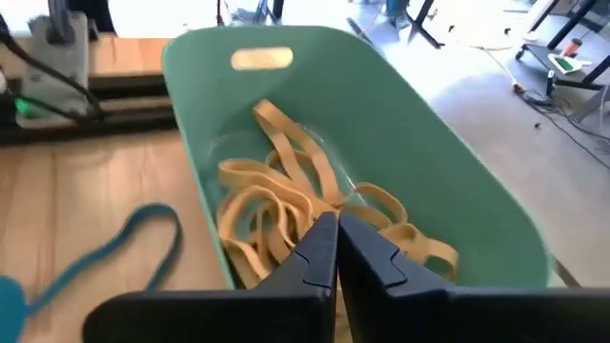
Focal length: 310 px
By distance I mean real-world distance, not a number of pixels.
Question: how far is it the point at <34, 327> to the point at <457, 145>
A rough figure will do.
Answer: About 12 inches.

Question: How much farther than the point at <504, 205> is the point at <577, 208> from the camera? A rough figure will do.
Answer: 61 inches, approximately.

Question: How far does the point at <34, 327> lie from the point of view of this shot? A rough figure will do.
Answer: Looks like 8 inches.

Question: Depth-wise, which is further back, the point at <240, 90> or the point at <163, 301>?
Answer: It's the point at <240, 90>.

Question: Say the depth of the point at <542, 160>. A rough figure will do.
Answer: Depth: 77 inches.

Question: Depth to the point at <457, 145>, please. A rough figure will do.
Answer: Around 9 inches.

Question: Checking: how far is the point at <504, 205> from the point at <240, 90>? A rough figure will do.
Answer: They're about 10 inches apart.

